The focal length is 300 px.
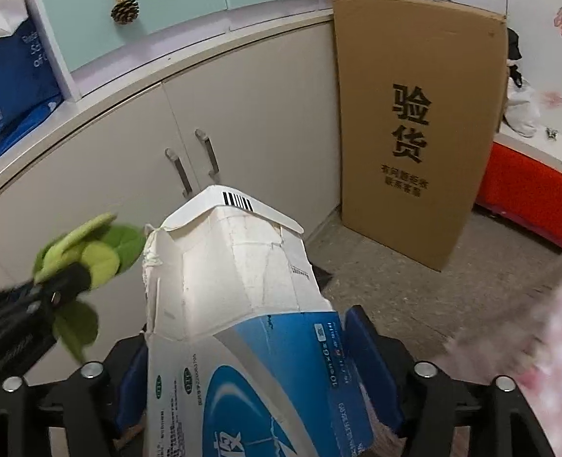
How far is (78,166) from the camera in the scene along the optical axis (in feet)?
1.169

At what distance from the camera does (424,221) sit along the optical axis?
0.868 meters

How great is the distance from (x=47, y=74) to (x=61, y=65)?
0.268 feet

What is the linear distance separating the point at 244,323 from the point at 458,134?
750 millimetres

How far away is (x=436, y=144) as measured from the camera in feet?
2.242

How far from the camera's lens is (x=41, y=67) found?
353mm

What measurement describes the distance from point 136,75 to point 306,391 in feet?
1.678

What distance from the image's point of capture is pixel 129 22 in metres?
0.373

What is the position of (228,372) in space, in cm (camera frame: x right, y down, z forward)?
(-1.5, 4.3, 8.1)

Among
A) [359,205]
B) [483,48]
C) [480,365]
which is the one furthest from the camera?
[359,205]

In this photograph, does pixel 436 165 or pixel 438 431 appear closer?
pixel 438 431

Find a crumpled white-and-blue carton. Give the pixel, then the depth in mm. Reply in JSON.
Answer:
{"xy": [239, 337], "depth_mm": 85}

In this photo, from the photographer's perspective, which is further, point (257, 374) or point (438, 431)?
point (257, 374)

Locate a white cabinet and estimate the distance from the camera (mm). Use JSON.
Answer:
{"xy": [258, 138], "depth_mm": 638}

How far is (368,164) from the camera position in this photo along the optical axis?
0.878m

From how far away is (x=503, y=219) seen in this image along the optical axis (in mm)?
1046

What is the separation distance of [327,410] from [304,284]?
45 mm

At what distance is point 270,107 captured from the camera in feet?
2.048

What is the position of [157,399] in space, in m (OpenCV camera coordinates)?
(-0.034, 0.049, 0.070)

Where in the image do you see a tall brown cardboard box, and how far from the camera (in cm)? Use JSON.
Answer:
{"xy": [413, 129], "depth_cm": 70.1}
